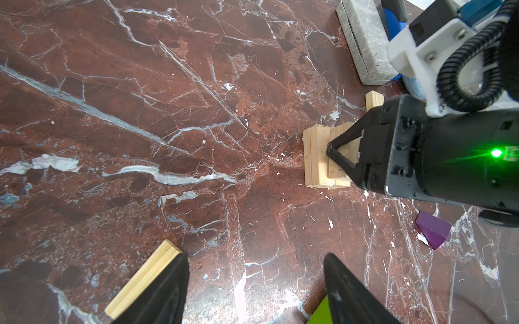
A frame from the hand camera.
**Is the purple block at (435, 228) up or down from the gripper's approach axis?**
down

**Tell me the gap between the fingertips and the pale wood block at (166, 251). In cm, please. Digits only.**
10.9

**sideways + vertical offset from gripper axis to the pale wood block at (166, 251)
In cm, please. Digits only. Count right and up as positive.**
(-8.1, -5.3)

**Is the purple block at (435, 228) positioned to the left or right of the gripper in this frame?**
right

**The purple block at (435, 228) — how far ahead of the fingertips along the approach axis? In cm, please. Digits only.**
15.3

